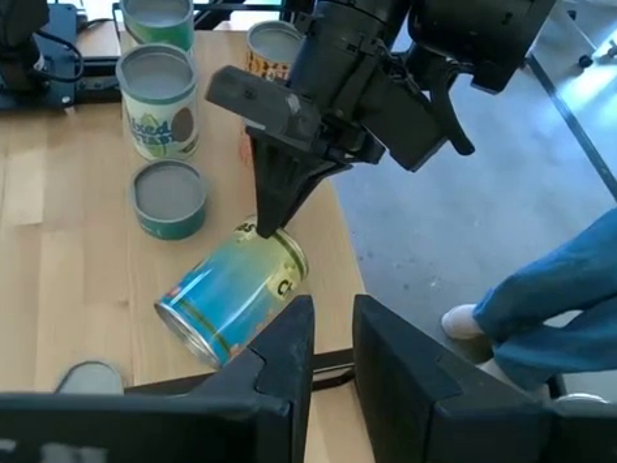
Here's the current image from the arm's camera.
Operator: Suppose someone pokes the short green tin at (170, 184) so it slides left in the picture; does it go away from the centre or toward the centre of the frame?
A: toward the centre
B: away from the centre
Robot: B
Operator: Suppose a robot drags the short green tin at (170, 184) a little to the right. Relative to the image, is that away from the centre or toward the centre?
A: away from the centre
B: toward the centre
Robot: B
